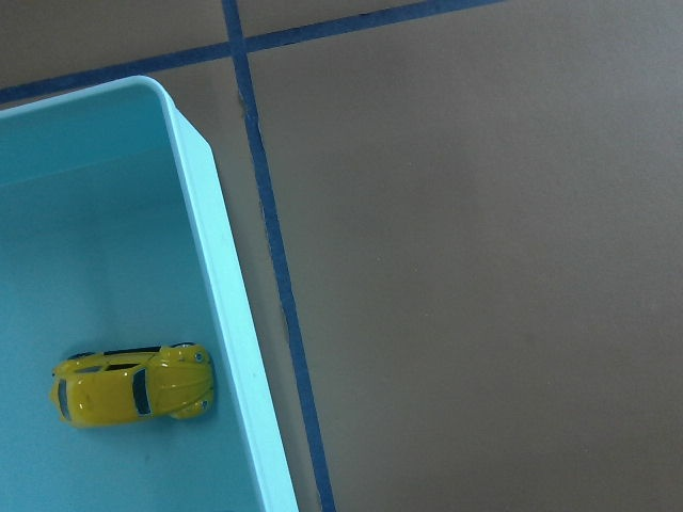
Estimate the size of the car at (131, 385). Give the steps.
True size ≈ 10.5 cm
Edge pixels: (50, 394), (212, 378)
Size in the image = sqrt((212 - 50)^2 + (394 - 378)^2) = 163 px
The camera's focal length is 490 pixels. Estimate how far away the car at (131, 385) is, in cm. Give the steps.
Distance = focal length * true size / size in the image = 490 * 10.5 / 163 = 31.6 cm
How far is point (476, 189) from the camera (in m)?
0.340
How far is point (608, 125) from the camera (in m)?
0.336
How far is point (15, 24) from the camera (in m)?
0.339
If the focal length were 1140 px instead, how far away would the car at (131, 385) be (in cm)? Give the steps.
Distance = focal length * true size / size in the image = 1140 * 10.5 / 163 = 73.4 cm
